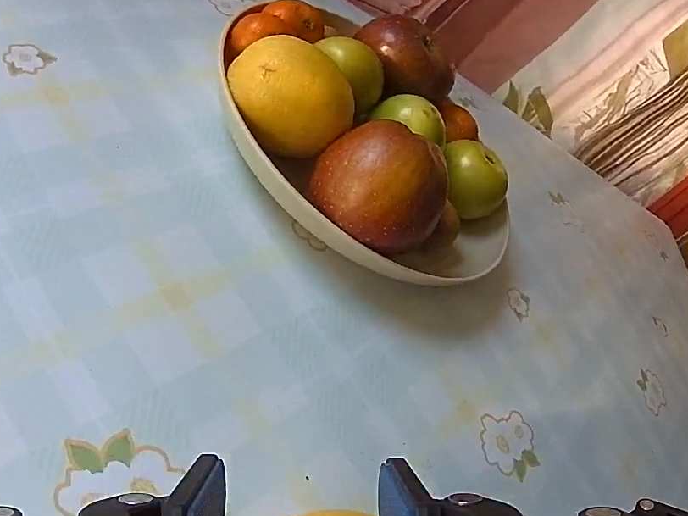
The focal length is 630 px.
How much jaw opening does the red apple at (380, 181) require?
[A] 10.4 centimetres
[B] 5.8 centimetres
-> [B]
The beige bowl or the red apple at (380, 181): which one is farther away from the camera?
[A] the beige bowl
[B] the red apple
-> [A]
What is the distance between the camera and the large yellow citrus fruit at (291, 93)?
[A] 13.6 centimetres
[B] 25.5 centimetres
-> [B]
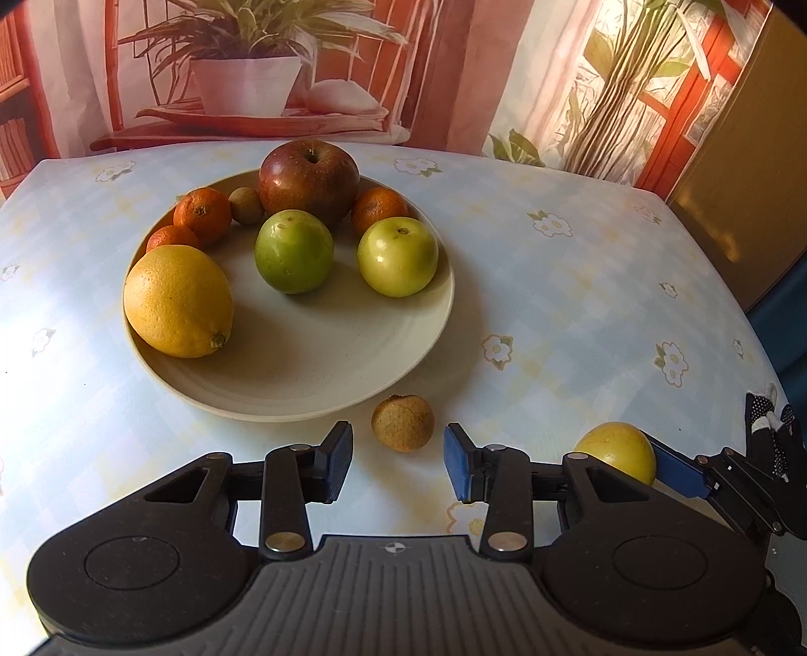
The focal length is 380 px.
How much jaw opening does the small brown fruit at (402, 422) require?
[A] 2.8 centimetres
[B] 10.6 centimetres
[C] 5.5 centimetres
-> [A]
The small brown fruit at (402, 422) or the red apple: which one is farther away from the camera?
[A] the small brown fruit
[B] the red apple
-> [B]
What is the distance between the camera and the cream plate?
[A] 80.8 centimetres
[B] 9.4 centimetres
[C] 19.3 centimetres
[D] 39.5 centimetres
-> [C]
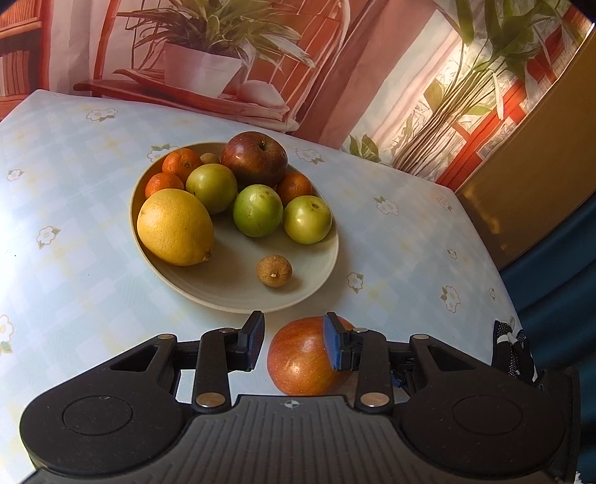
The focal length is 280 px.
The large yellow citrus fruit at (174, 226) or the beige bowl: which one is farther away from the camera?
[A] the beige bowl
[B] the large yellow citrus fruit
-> [A]
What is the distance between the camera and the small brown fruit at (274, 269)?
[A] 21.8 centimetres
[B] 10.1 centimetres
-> [A]
